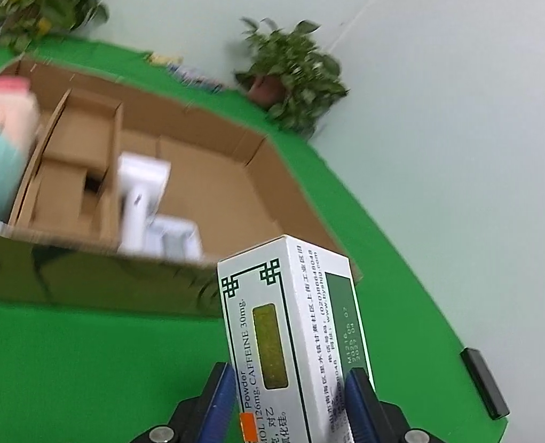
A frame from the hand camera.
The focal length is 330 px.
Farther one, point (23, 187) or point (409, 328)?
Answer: Point (409, 328)
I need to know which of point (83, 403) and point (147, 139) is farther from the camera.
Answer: Point (147, 139)
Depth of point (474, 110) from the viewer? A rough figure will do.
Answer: 711 mm
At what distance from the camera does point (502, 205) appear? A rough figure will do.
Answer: 617 mm
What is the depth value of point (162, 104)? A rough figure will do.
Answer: 467 mm
